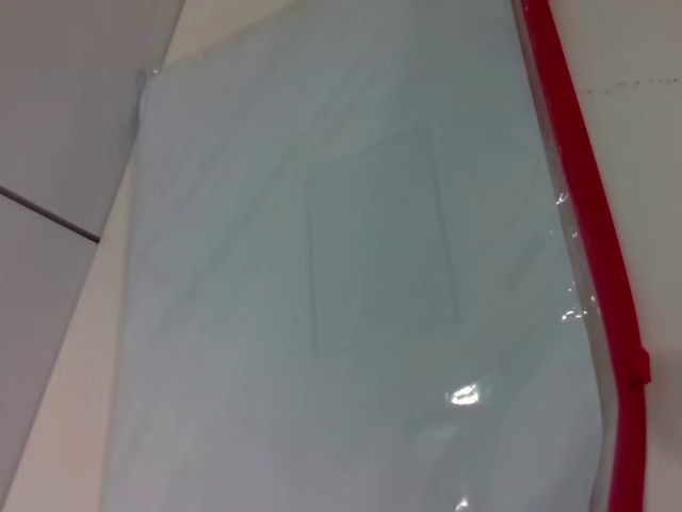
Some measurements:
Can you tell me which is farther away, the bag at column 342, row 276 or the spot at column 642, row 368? It's the bag.
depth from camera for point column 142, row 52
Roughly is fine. That's 383 mm.
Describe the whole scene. A clear plastic pouch with a red strip along its right side lies on a pale surface, with something pale and flat inside it. A faint rectangular outline shows near the middle of the pouch, and small bright reflections shine on the plastic. Grey panels with a dark seam between them are at the left.
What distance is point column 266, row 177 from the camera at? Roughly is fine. The depth is 318 mm.
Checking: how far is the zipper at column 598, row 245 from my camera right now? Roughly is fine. Its depth is about 225 mm.
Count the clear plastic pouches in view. There is one clear plastic pouch.
